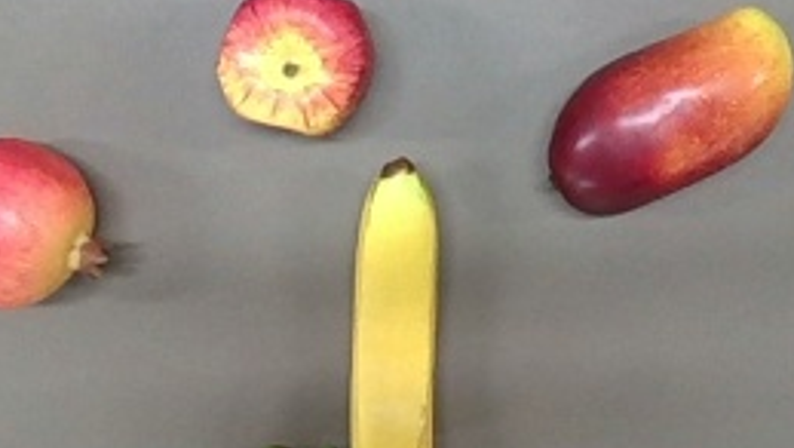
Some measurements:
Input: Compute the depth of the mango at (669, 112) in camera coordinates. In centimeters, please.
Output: The camera is separated from the mango at (669, 112) by 50.7 centimeters.
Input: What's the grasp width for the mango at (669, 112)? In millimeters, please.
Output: From the image, the width of the mango at (669, 112) is estimated at 61 millimeters.
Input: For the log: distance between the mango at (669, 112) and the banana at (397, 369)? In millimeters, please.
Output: The mango at (669, 112) and the banana at (397, 369) are 169 millimeters apart.
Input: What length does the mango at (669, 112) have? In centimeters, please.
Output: The longest side of the mango at (669, 112) is approximately 11.7 centimeters.
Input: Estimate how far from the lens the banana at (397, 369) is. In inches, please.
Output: Seen from the camera, the banana at (397, 369) lies at a depth of 21.4 inches.
